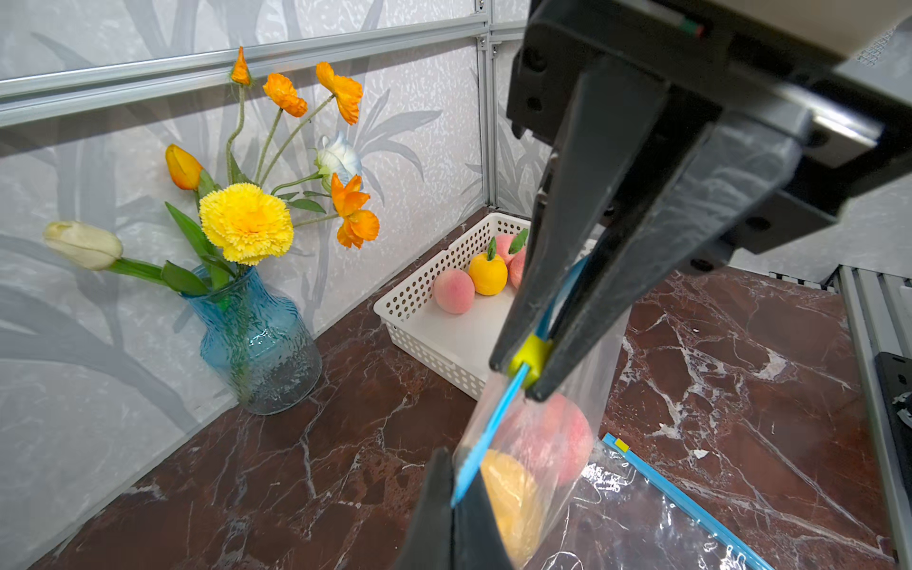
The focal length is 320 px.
For the fruit at pixel <454, 288>, the width is 2.8 inches.
Measured in 3D, the distance from the white basket at pixel <419, 319> to the fruit at pixel <454, 288> is 3.5 inches.
